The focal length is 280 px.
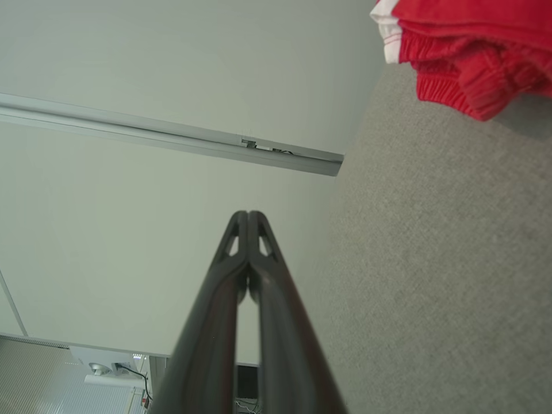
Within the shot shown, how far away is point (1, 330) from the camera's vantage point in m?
0.99

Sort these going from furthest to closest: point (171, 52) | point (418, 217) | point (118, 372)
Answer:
1. point (118, 372)
2. point (171, 52)
3. point (418, 217)

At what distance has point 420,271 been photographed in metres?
0.21

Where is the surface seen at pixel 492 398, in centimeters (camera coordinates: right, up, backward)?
(11.3, -10.0, -15.0)

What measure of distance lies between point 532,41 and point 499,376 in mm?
155

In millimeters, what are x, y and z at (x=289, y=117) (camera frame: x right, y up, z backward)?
(30, 209, -653)

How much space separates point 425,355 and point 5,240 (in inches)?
44.81

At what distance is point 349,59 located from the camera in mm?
589

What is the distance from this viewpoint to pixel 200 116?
639 mm

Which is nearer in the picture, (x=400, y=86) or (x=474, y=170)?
(x=474, y=170)

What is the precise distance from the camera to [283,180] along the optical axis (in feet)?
2.46

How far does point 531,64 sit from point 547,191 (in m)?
0.06

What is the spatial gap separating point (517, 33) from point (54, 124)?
803 mm

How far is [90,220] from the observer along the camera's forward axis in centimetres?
77.3

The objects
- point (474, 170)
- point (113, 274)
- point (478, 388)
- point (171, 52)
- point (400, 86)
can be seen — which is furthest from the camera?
point (113, 274)

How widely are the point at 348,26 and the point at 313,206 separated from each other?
0.43 m

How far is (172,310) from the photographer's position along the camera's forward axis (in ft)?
3.36

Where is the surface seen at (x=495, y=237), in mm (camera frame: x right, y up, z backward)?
(121, -17, -162)

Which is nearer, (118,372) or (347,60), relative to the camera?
(347,60)

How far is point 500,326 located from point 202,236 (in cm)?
76.4

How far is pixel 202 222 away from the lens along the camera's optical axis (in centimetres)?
80.6

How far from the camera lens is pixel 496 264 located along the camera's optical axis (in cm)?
16.0

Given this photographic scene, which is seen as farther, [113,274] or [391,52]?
[113,274]
